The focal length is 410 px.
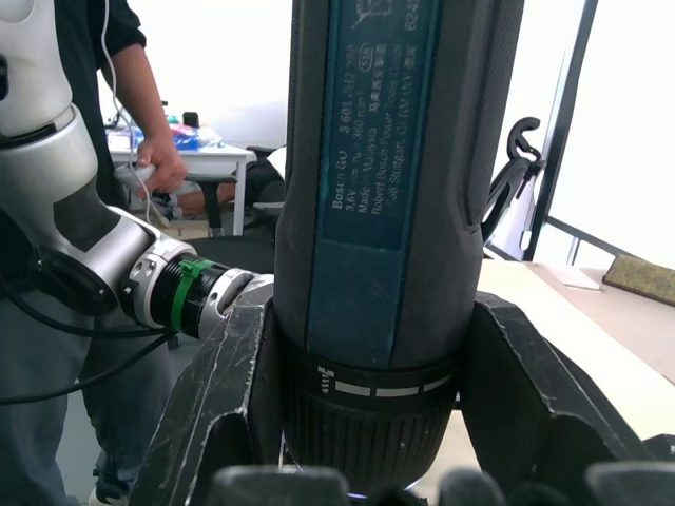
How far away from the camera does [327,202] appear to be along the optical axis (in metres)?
0.064

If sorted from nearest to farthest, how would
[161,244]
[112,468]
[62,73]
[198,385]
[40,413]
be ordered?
[198,385], [62,73], [161,244], [40,413], [112,468]

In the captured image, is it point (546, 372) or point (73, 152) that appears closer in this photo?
point (546, 372)

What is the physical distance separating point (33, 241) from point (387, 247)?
0.292m

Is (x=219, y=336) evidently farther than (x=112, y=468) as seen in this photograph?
No

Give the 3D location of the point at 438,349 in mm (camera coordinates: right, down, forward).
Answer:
(17, 17, 72)

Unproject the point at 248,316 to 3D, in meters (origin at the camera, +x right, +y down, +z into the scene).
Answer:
(-0.016, 0.012, 0.076)

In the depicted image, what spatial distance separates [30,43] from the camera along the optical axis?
0.205 meters

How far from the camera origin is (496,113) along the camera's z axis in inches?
2.44

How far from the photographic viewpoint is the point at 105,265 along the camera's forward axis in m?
0.275

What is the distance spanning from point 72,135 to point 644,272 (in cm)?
72.9

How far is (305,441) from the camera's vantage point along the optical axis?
0.083 meters

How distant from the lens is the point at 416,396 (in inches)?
2.94

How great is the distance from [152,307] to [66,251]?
64 millimetres

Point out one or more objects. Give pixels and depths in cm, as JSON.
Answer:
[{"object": "person", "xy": [127, 96], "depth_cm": 76.1}]

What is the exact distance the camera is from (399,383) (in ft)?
0.237

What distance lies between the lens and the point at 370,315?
6.8cm

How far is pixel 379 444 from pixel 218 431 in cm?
3.5
